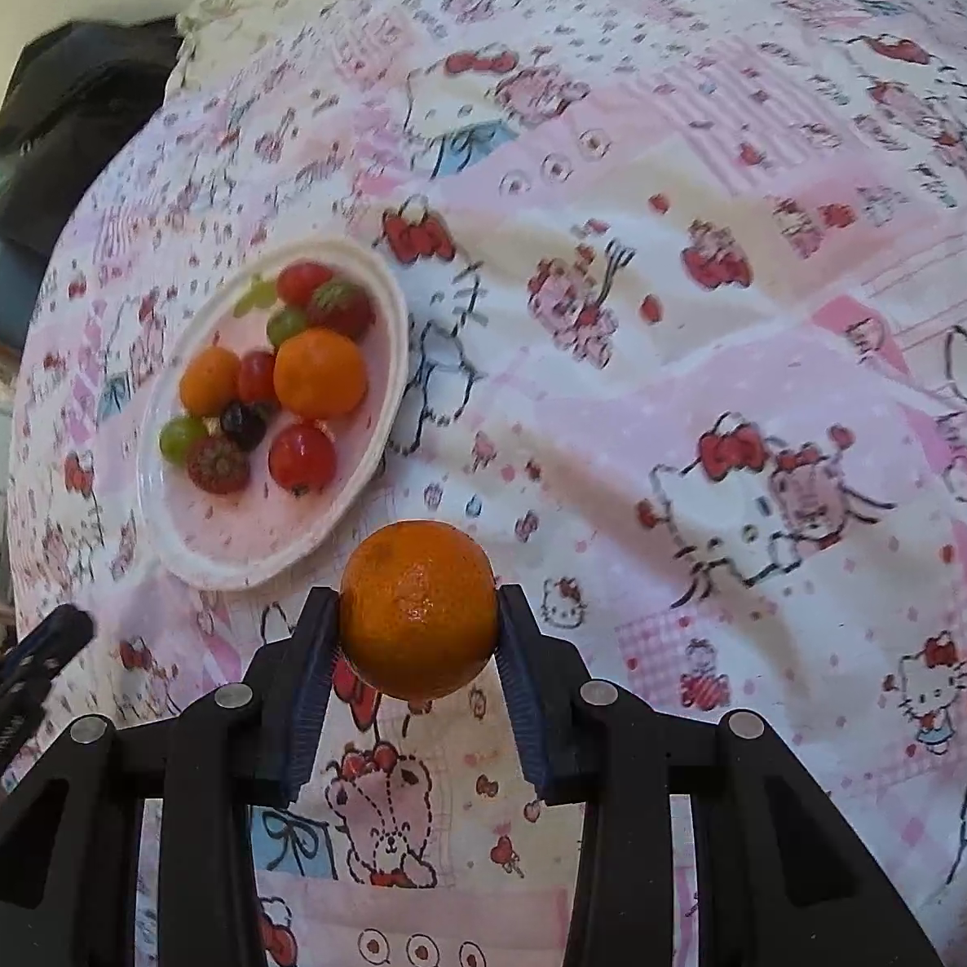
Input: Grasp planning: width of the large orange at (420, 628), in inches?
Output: 1.4 in
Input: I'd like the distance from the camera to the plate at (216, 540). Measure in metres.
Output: 0.256 m
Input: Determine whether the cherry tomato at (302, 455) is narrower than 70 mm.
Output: yes
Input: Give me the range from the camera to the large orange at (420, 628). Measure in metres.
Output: 0.100 m
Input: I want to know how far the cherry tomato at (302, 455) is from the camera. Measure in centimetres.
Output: 22.2 cm
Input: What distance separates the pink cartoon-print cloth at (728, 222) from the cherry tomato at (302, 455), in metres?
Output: 0.205 m
